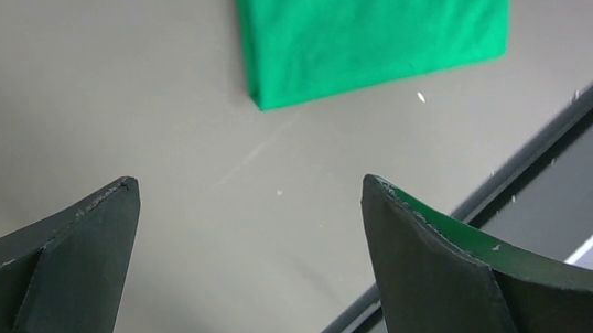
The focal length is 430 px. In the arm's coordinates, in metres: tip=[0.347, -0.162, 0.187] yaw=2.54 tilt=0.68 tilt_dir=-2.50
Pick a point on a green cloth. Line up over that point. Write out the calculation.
Green cloth: pixel (354, 1)
Where the gripper would land: (192, 106)
Error right in the picture ≈ 0.108 m
Error up in the picture ≈ 0.072 m
Picture right, in the arm's axes = (cos(yaw), sin(yaw)) = (cos(2.54), sin(2.54)) = (-0.824, 0.566)
Picture up, in the arm's axes = (-sin(yaw), cos(yaw)) = (-0.566, -0.824)
Move = error right · picture right + error up · picture up = 0.108 · (-0.824, 0.566) + 0.072 · (-0.566, -0.824) = (-0.130, 0.002) m
Goal = tip + move = (0.347, -0.162) + (-0.130, 0.002) = (0.217, -0.160) m
Distance to move = √((-0.130)² + 0.002²) = 0.130 m
Already lined up (within 0.02 m)? 0.130 ≥ 0.02, so no
